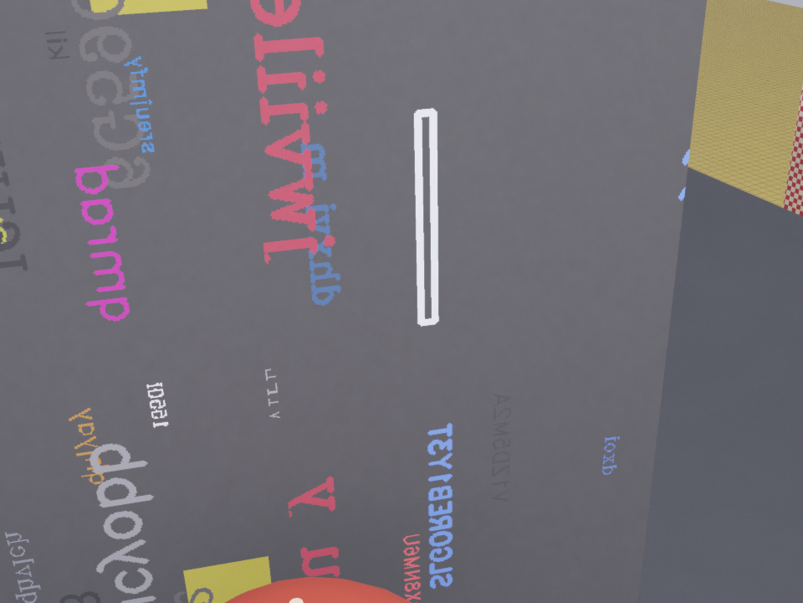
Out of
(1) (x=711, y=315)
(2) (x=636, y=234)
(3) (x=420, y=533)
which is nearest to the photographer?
(2) (x=636, y=234)

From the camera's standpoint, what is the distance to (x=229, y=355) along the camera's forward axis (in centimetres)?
22.0

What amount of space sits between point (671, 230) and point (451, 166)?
0.186 feet

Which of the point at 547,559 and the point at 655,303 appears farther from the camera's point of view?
the point at 547,559

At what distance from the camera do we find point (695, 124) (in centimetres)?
361.4

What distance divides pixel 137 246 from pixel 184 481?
60mm

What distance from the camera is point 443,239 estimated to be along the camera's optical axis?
219mm

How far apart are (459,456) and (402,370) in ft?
0.10

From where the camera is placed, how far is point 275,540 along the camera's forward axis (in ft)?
0.81

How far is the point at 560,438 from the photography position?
252 mm

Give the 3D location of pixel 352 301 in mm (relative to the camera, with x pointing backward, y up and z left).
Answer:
(-221, 0, 11)

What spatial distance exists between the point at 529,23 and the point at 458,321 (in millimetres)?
68

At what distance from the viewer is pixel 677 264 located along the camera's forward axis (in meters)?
0.48

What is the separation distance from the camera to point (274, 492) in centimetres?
23.9

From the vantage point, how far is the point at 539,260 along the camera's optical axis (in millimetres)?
227

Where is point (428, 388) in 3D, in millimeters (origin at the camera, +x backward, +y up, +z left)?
(-236, -20, -6)

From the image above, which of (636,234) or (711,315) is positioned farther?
(711,315)

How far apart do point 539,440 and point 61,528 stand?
0.380ft

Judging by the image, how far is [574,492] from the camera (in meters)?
0.26

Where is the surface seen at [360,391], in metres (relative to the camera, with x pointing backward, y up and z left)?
(-0.232, -0.021, 0.009)

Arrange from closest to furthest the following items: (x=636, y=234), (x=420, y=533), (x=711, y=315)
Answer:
(x=636, y=234)
(x=420, y=533)
(x=711, y=315)

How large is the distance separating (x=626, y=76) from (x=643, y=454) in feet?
0.33

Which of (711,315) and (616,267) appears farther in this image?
(711,315)
